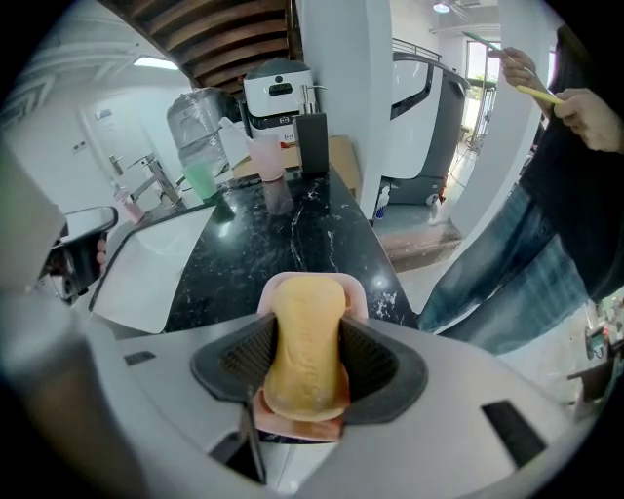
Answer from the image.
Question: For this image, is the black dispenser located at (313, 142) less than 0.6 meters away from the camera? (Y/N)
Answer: Y

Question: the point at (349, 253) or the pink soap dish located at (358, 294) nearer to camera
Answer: the pink soap dish located at (358, 294)

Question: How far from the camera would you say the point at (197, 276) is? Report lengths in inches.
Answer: 6.9 inches

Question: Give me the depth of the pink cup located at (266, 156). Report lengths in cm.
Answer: 29.5 centimeters

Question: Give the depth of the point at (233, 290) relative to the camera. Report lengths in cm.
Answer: 15.7 centimeters

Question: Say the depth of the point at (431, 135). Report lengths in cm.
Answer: 64.3 centimeters

